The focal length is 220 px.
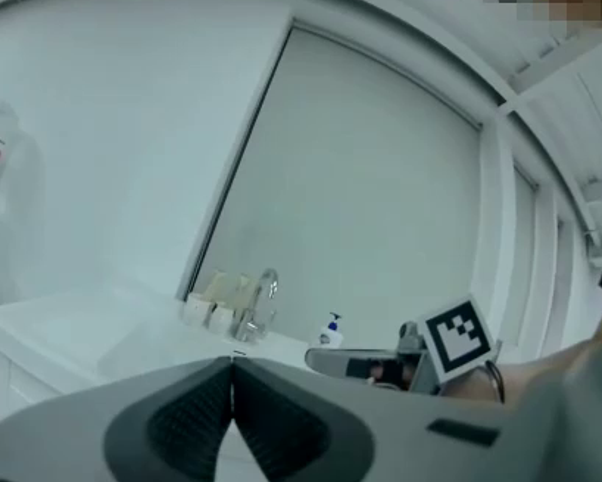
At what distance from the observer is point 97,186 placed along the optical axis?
606 mm

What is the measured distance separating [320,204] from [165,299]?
2.537 feet

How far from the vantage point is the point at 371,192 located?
1.149 meters

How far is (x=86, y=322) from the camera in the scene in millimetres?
312

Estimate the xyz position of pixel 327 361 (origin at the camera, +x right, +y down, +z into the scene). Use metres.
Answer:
(0.034, 0.129, 0.228)

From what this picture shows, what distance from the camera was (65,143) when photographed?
1.847ft

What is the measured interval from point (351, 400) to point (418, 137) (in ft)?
5.289

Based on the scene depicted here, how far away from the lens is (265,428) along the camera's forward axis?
0.246 feet

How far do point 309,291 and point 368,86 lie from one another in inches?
49.85

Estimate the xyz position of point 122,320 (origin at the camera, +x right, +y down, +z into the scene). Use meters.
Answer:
(-0.441, 0.208, 0.423)

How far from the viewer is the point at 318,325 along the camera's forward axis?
989 millimetres

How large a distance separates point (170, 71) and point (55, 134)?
0.613m

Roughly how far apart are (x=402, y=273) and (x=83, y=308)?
1313 mm

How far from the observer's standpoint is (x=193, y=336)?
56.7 cm

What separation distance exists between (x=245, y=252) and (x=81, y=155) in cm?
82.6

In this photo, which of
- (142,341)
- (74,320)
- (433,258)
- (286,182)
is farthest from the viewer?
(433,258)

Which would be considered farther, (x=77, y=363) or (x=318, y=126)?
(x=318, y=126)

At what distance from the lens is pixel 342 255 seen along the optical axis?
3.469ft

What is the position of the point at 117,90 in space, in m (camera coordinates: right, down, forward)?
(-0.760, -0.701, 0.654)

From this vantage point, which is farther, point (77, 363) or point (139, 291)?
point (139, 291)

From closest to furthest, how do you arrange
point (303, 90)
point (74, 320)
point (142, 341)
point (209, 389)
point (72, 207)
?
point (209, 389), point (74, 320), point (142, 341), point (72, 207), point (303, 90)

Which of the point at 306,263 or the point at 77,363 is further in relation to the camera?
the point at 306,263

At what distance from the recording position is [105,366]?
250mm
